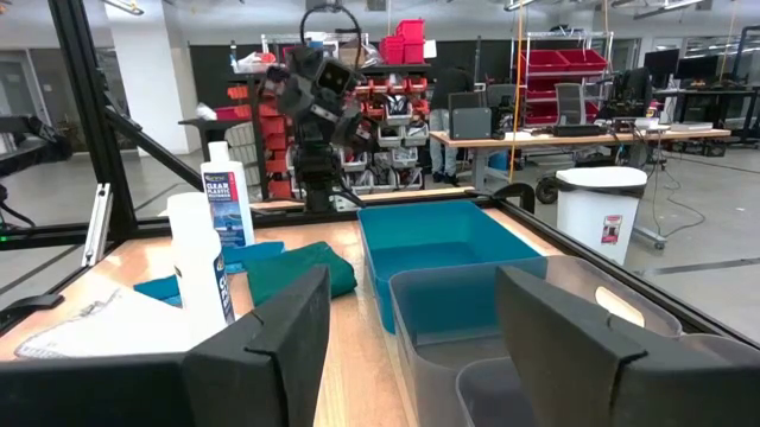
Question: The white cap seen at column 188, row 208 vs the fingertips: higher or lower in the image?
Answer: Higher

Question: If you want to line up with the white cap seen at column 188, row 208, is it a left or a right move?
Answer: Left

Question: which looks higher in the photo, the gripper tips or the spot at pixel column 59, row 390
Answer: The gripper tips

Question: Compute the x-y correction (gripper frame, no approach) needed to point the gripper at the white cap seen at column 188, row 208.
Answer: Left 15.1 centimeters, then down 3.6 centimeters

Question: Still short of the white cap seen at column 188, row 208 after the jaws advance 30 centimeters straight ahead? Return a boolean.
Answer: False

